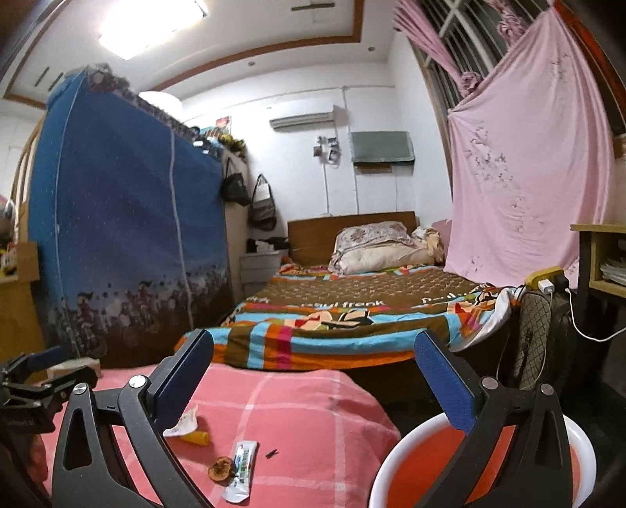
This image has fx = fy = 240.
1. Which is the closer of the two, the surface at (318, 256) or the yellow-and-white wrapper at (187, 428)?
Looking at the surface at (318, 256) and the yellow-and-white wrapper at (187, 428), the camera sits closer to the yellow-and-white wrapper at (187, 428).
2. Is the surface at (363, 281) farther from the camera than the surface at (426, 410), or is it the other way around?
Between the surface at (363, 281) and the surface at (426, 410), the object deeper in the scene is the surface at (363, 281).
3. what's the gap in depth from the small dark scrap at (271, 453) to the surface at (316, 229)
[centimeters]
Behind the small dark scrap at (271, 453), at a greater camera distance, sits the surface at (316, 229), by 243 cm.
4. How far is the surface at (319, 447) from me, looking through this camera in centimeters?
The depth of the surface at (319, 447) is 18 cm.
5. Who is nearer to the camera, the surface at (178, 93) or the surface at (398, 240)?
Comparing how far the surface at (178, 93) and the surface at (398, 240) are from the camera, the nearer is the surface at (398, 240).
